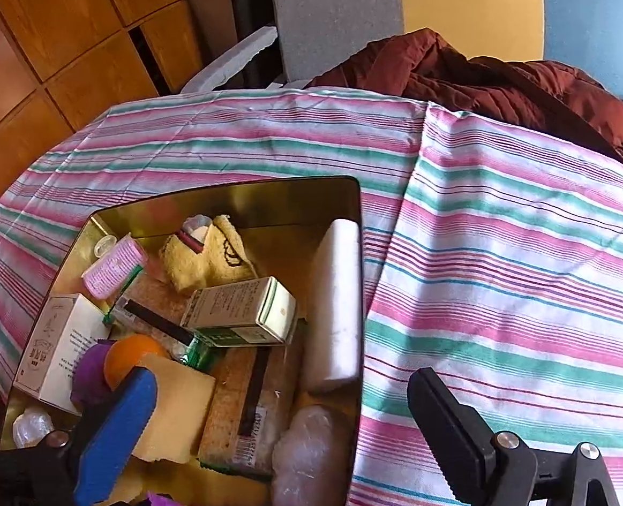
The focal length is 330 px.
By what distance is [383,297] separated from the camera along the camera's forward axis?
0.754 feet

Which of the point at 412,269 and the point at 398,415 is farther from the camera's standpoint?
the point at 412,269

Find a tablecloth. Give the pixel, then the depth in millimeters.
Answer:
(524, 234), 242 millimeters

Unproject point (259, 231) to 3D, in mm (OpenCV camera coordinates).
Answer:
(-46, -20, 290)

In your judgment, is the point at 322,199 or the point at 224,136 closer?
the point at 322,199

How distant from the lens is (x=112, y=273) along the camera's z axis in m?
0.262

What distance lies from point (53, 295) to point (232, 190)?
7.78 inches

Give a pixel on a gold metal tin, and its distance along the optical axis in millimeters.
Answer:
(230,202), 272 millimeters

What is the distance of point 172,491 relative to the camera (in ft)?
0.546

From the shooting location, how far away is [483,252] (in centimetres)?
23.4

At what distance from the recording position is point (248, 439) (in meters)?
0.158

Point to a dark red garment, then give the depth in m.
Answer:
(497, 78), 0.403 m

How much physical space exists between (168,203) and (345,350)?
0.213 meters

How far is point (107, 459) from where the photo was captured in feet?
0.212

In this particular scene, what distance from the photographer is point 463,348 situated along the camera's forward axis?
194 mm

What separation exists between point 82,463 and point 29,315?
1.251ft

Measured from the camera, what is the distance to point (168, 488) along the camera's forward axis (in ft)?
0.550

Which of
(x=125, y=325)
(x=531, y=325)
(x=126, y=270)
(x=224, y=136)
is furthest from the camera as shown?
(x=224, y=136)

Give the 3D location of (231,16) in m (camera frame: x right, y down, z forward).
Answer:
(-0.296, -0.971, 1.056)

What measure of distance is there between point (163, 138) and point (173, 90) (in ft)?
2.648
